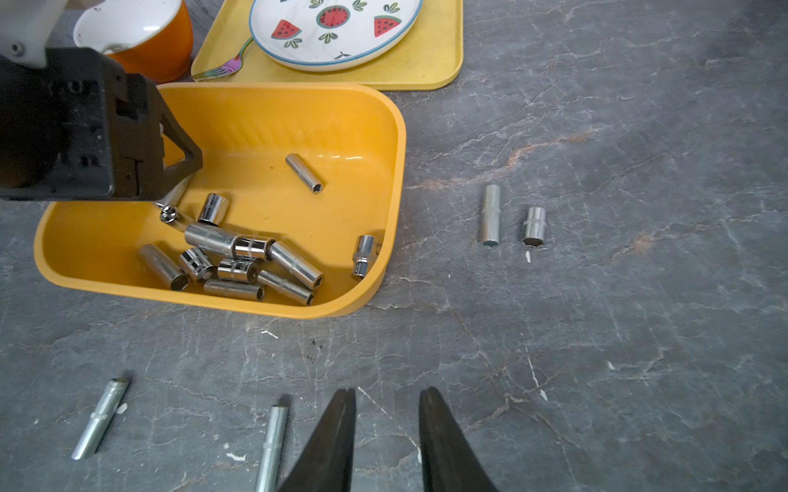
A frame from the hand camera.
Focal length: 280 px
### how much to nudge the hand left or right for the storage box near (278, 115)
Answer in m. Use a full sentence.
Centering the tool tip on the storage box near (278, 115) calls for a sideways translation of 0.094 m to the left.

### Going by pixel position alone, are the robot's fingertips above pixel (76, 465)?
Yes.

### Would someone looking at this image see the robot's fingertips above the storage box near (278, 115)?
No.

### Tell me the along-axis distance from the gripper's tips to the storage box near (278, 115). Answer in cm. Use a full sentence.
In the gripper's forward direction, the gap from the tips to the storage box near (278, 115) measures 19.1 cm.

